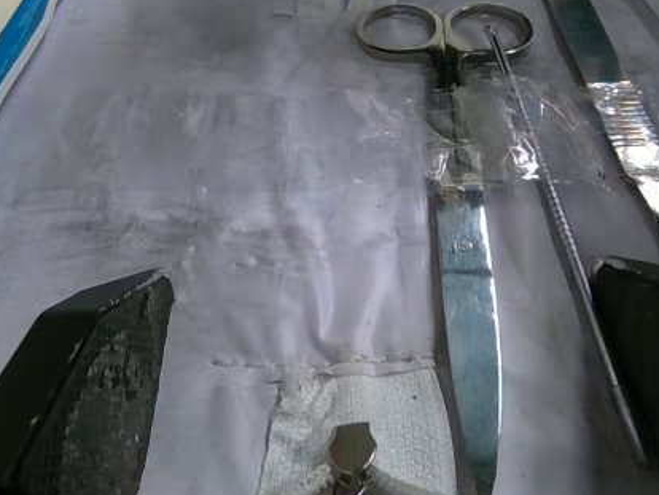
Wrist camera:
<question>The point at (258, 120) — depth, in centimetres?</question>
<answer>Around 13.8 centimetres.</answer>
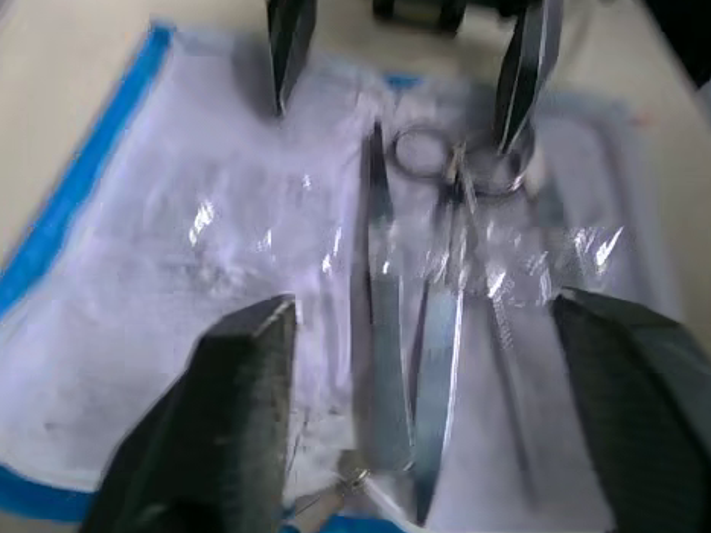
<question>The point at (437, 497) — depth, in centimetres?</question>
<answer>Around 13.4 centimetres.</answer>
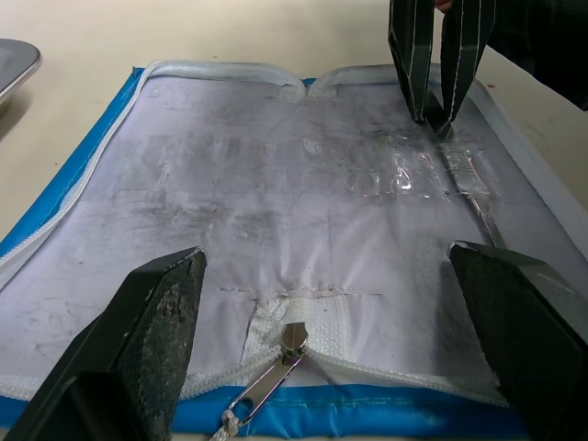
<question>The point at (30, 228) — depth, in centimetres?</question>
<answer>Around 11.8 centimetres.</answer>
